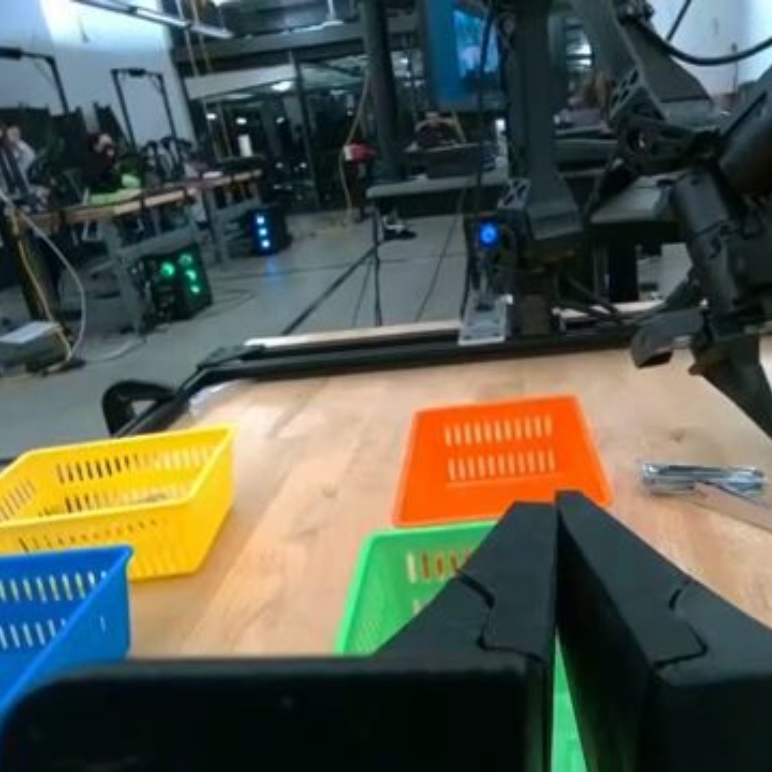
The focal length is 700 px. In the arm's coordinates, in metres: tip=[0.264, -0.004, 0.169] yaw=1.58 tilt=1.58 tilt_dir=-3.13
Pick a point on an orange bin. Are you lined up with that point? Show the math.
Orange bin: at (502, 453)
Where the gripper would land if lowered vertically: below the picture
Gap right in the picture ≈ -0.018 m
Gap up in the picture ≈ 0.349 m
Picture right, in the arm's axes = (cos(yaw), sin(yaw)) = (cos(1.58), sin(1.58)) = (-0.009, 1.000)
Picture up, in the arm's axes = (-sin(yaw), cos(yaw)) = (-1.000, -0.009)
Move = gap right · picture right + gap up · picture up = -0.018 · (-0.009, 1.000) + 0.349 · (-1.000, -0.009) = (-0.349, -0.021) m
New position = tip + move = (0.264, -0.004) + (-0.349, -0.021) = (-0.085, -0.025) m
Distance to move = √((-0.349)² + (-0.021)²) = 0.350 m
Lined up (within 0.02 m)? 0.350 ≥ 0.02, so no
